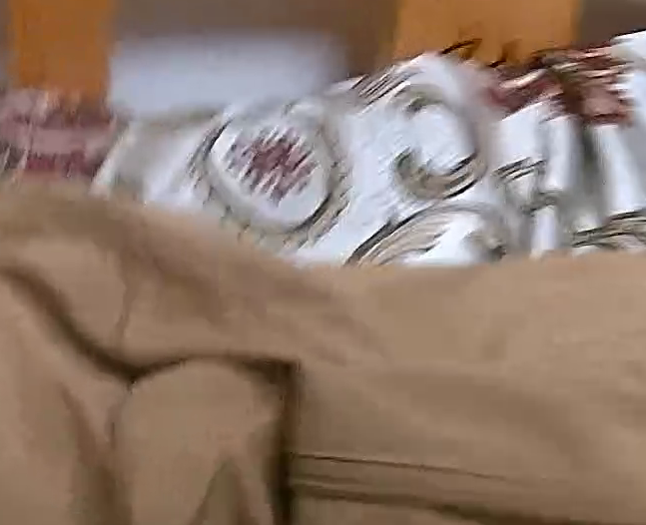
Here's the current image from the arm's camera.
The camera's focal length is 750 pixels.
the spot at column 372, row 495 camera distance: 0.130 m
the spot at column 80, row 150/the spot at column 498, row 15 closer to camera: The spot at column 80, row 150
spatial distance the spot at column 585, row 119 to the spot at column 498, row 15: 0.103 m
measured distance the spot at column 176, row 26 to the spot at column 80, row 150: 0.110 m
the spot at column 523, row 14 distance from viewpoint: 0.388 m
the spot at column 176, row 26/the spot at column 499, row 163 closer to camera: The spot at column 499, row 163
